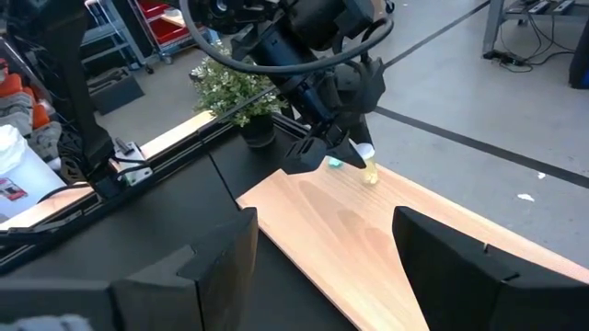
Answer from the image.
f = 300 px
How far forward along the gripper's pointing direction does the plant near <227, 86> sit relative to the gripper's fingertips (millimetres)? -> 418
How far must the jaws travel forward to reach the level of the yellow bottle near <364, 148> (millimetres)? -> 288
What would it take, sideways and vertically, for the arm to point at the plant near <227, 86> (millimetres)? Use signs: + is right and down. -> [-126, -6]
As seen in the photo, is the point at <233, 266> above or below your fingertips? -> below
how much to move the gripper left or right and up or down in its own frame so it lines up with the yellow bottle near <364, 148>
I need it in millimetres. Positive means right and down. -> [82, 62]
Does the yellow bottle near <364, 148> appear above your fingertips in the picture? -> yes
